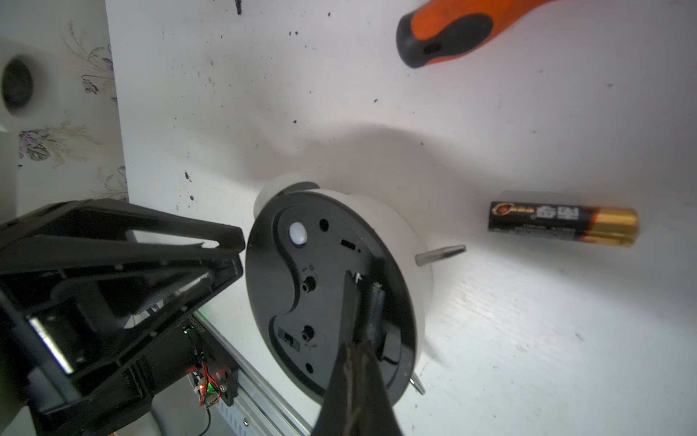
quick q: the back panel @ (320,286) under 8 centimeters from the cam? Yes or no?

no

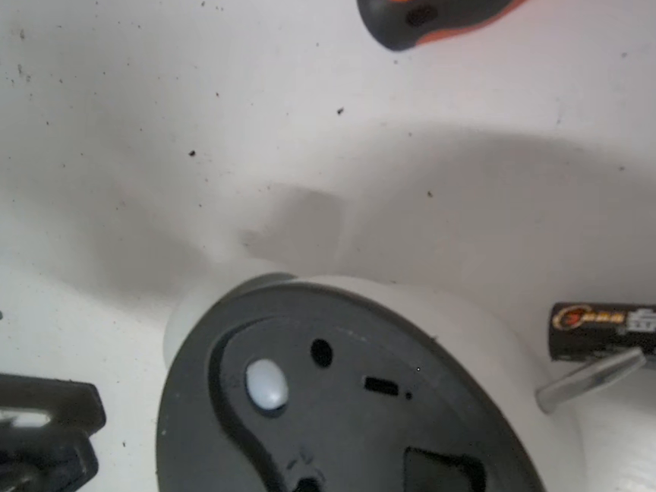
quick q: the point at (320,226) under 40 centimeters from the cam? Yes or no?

yes

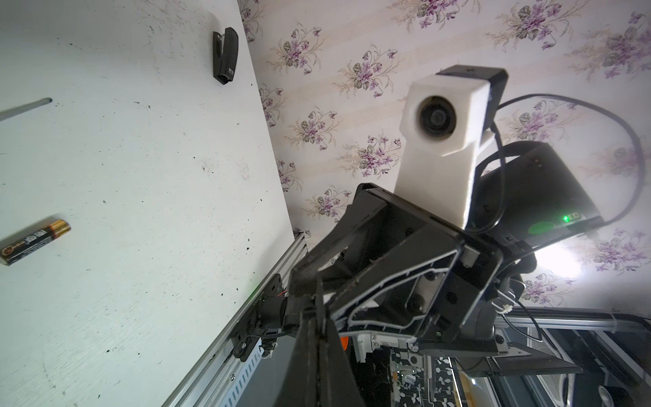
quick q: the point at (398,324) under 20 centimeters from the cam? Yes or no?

yes

